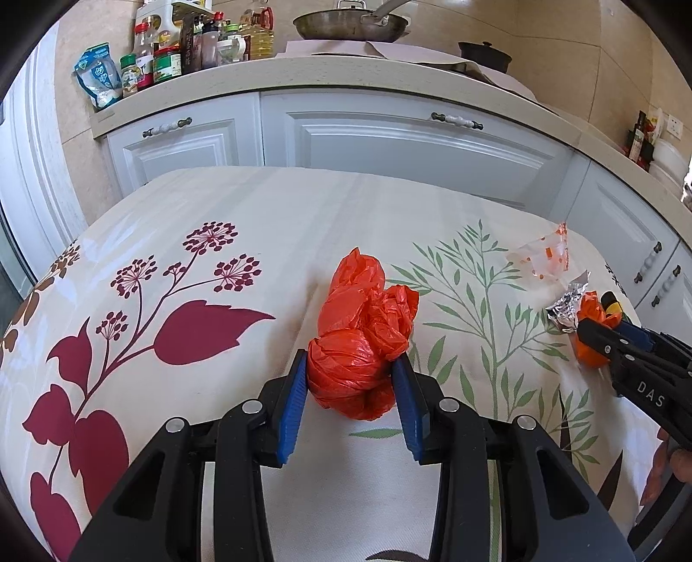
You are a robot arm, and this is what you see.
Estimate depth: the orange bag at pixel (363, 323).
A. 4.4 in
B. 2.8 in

A

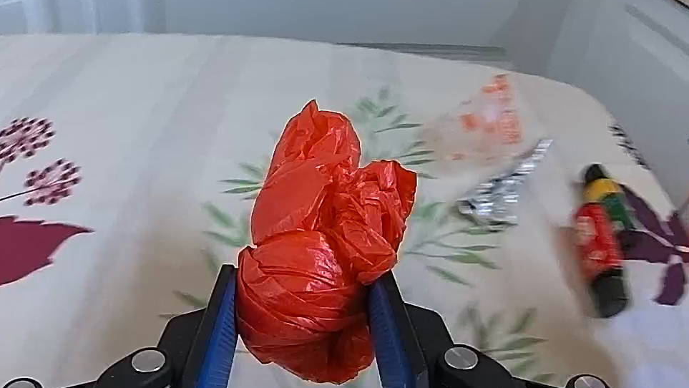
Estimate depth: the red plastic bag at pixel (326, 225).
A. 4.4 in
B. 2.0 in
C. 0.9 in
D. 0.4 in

A

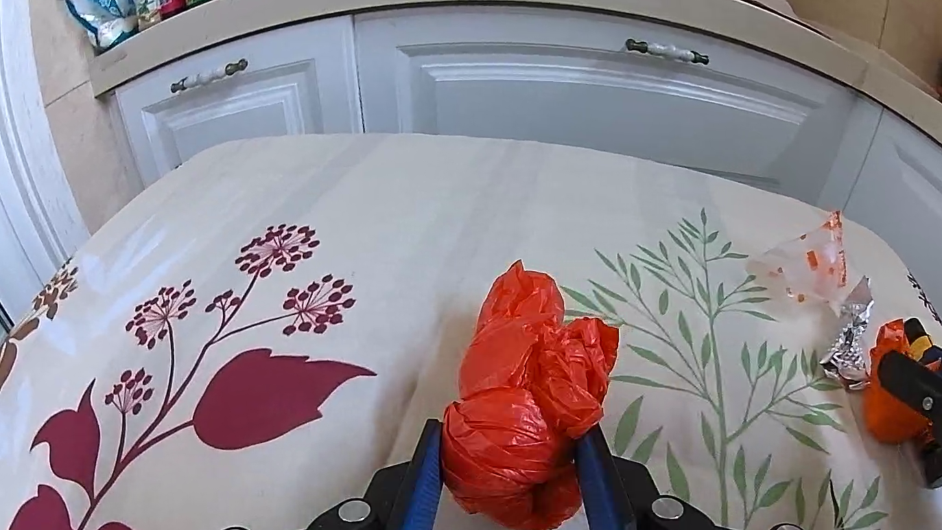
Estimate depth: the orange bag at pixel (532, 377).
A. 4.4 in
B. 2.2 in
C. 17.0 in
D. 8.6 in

A

